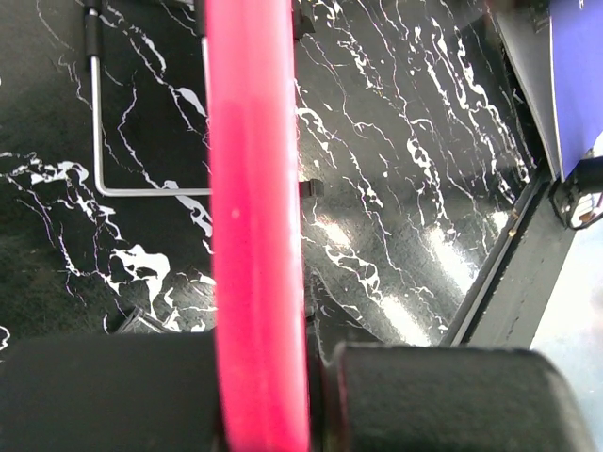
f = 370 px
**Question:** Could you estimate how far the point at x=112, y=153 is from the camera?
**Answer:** Looks like 0.249 metres.

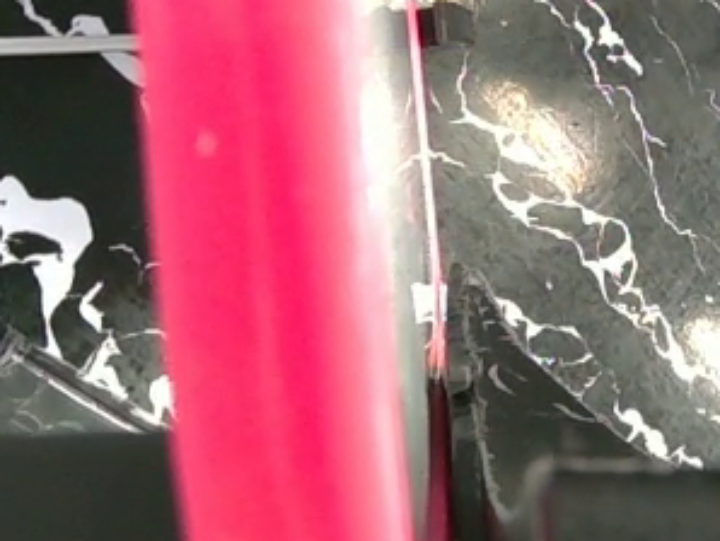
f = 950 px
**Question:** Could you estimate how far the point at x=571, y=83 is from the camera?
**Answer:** Looks like 0.358 metres.

